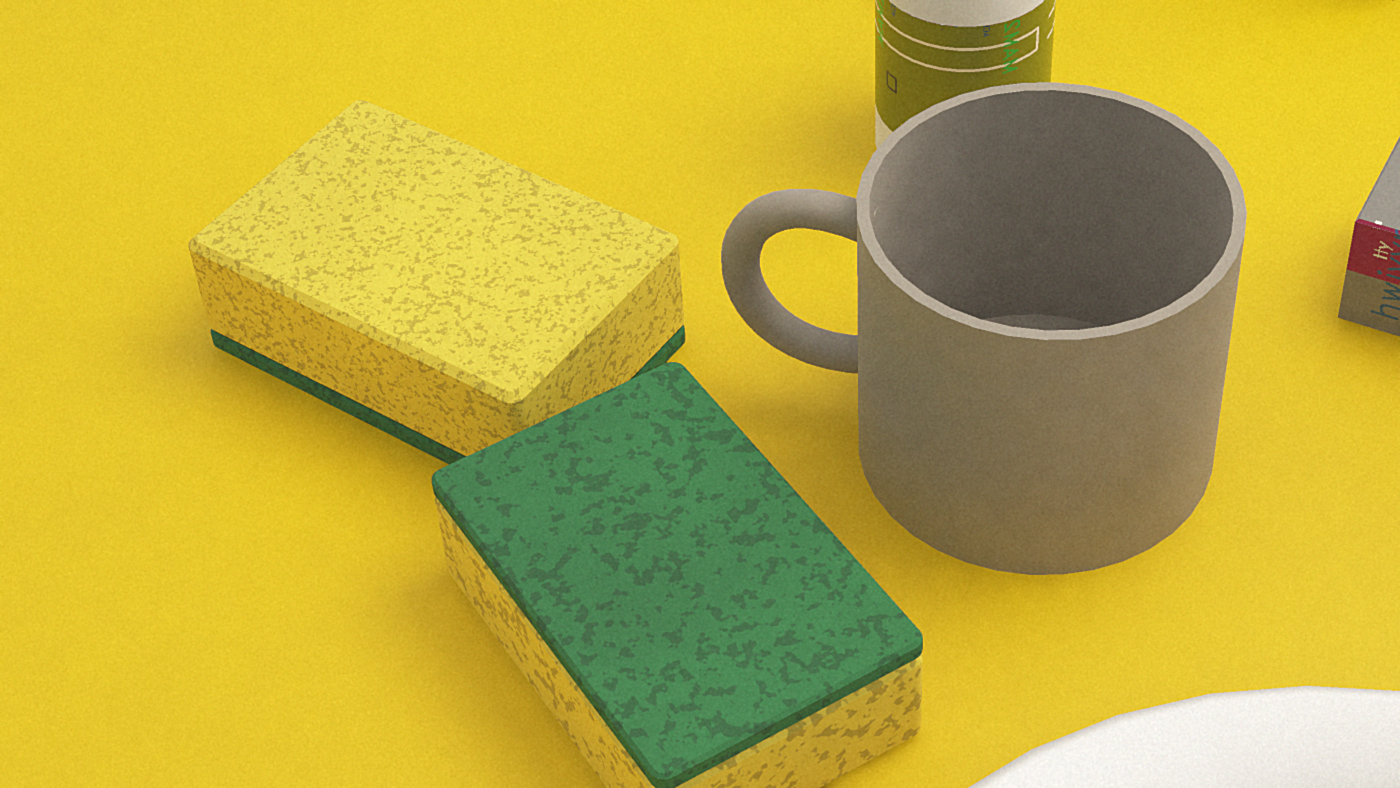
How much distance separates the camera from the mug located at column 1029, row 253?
approximately 0.67 meters
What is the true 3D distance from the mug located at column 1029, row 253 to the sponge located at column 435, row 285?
approximately 0.15 meters
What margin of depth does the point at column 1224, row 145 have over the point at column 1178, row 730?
approximately 0.17 meters
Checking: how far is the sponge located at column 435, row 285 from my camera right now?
approximately 0.66 meters
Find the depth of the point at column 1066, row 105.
approximately 0.64 meters
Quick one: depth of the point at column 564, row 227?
approximately 0.67 meters
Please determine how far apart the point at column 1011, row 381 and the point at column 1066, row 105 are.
approximately 0.09 meters
